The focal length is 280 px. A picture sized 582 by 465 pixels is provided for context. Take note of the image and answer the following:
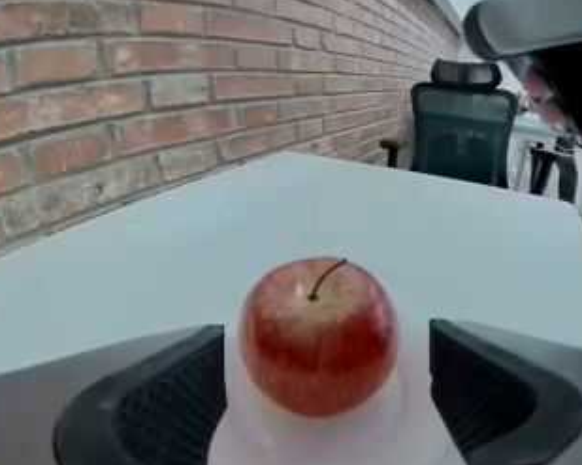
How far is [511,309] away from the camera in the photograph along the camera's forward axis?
0.186m

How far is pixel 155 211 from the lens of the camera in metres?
0.394

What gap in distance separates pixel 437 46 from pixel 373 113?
1227 millimetres

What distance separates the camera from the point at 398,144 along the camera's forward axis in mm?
819

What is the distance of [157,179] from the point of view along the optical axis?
1.450 feet

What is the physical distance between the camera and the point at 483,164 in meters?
1.071

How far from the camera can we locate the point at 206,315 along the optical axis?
226mm

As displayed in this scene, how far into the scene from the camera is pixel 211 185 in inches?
18.65

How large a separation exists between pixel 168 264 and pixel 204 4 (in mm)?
425

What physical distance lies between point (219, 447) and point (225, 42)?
556 mm

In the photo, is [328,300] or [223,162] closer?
[328,300]

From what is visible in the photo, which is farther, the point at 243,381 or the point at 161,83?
the point at 161,83

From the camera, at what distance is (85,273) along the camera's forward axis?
0.274m

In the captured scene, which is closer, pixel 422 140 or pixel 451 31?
pixel 422 140

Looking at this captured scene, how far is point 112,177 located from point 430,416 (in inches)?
17.93

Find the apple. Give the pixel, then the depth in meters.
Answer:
(317, 337), 0.111 meters

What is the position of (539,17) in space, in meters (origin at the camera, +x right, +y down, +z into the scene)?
(0.079, -0.069, 0.054)

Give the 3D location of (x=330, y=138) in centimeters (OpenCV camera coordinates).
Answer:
(11.3, -27.7, 79.7)
